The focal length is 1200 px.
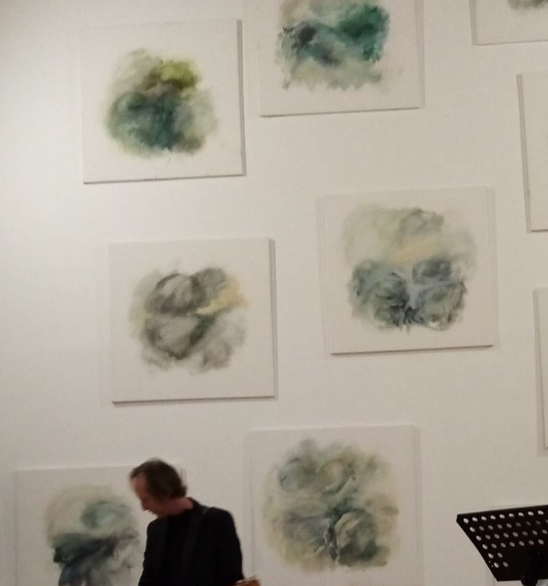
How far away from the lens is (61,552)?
668 cm

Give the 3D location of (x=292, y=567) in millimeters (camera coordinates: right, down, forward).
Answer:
(98, 1513, 6515)

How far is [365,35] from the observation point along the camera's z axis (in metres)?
7.18

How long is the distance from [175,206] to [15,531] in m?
2.06

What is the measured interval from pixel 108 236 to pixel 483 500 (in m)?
2.64

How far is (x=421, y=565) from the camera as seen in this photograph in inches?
254

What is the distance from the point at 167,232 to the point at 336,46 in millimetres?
1483

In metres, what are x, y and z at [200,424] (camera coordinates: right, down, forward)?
(-0.41, 0.74, 6.77)

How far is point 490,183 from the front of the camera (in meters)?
6.90

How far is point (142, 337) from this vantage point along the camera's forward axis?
6.91 m

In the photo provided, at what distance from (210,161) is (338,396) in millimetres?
1575

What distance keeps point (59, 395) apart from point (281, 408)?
127 centimetres

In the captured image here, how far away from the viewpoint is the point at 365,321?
6.79 meters

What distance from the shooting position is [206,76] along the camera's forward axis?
7.24 metres

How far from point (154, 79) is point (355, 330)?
1.93 metres

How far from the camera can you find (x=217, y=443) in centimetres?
674

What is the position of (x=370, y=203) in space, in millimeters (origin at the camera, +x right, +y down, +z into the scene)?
(557, -511, 6924)

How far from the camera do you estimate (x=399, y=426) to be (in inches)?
260
